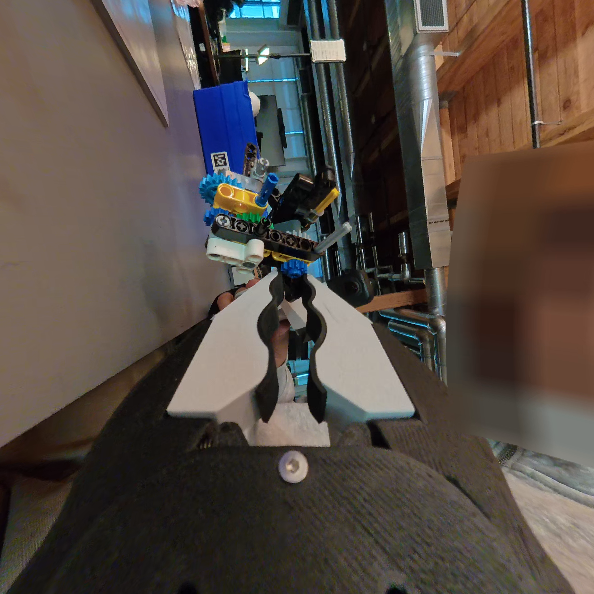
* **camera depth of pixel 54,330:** 3.0 in
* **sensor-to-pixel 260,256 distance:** 4.4 in
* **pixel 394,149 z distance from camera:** 153.1 in
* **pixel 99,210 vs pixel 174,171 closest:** pixel 99,210
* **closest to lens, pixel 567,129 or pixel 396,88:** pixel 567,129
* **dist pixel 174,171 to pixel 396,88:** 140.1 in
